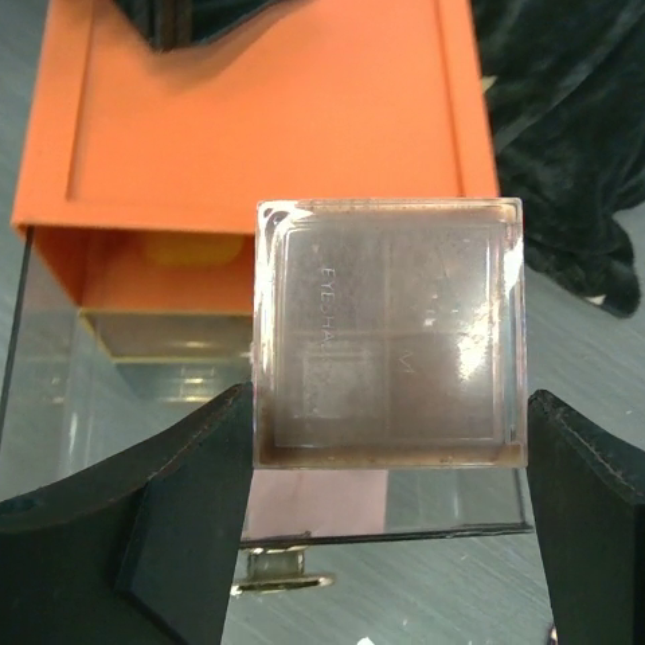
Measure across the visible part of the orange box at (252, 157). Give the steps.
Physical size: about 16.1 cm
Edge pixels: (23, 157), (492, 157)
Size in pixels = 492 - 23 = 469 px
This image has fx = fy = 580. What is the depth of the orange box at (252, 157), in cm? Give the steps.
Distance from the camera = focal length * physical size / size in pixels = 580 * 16.1 / 469 = 19.9 cm
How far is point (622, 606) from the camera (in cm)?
8.0
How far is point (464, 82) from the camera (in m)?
0.235
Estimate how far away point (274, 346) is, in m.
0.143
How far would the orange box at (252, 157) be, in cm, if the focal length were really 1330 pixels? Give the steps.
Distance from the camera = focal length * physical size / size in pixels = 1330 * 16.1 / 469 = 45.7 cm
